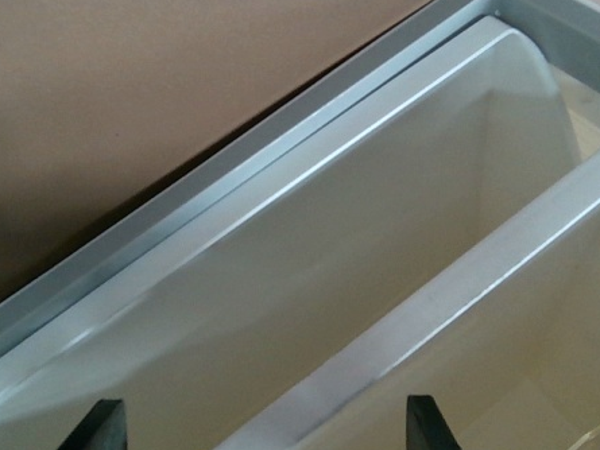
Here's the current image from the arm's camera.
Question: Which way should I jog the tool to line it up with the lowest drawer near (309, 236), left or right?
Answer: Right.

Question: What's the z-distance of the lowest drawer near (309, 236) from the camera? [cm] Roughly is fine.
Answer: ~19 cm.

Question: In the gripper's frame of reference, is the lowest drawer near (309, 236) up or down from the jaws' axis, and how much? [cm] Roughly is fine.
Answer: Up: 5 cm.

